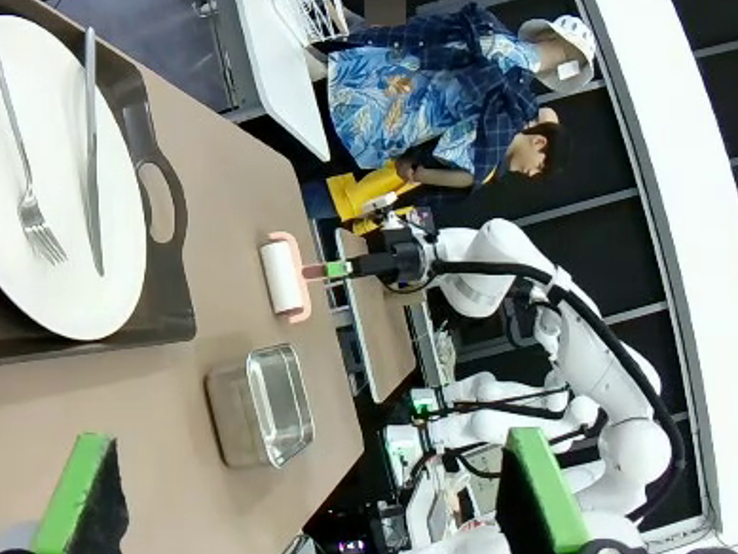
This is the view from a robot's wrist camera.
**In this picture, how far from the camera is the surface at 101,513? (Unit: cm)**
12.9 cm.

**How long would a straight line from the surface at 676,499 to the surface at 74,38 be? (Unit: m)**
4.768 m.

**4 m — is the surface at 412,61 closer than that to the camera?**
Yes.

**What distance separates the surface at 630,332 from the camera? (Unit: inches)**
175.2 in.

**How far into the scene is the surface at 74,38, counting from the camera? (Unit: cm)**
54.6 cm.

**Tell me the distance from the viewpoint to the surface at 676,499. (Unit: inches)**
168.7 in.

